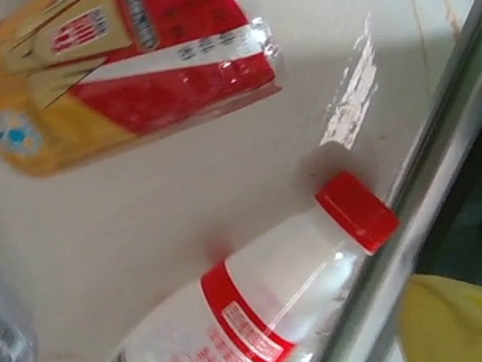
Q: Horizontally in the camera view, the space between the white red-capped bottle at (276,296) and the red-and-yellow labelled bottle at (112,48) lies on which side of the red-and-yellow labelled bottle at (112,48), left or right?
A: Right.
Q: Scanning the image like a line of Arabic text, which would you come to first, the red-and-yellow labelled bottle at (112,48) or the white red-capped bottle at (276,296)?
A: The white red-capped bottle.
